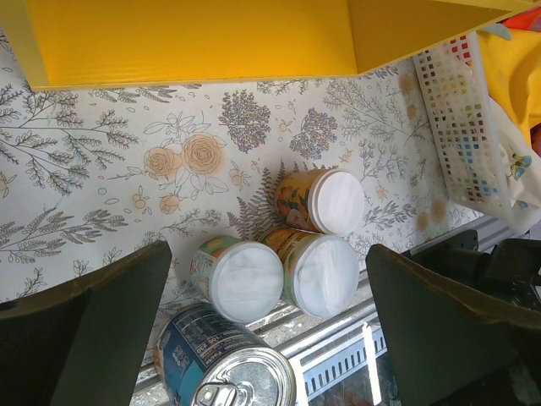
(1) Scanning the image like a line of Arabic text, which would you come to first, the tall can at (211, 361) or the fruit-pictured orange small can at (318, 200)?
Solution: the fruit-pictured orange small can
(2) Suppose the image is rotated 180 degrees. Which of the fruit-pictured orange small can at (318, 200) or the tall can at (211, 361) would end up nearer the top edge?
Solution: the tall can
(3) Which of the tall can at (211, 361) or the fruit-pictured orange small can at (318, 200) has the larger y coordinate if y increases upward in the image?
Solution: the fruit-pictured orange small can
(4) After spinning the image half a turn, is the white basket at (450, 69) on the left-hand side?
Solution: yes
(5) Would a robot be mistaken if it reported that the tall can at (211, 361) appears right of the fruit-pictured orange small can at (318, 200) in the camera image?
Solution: yes
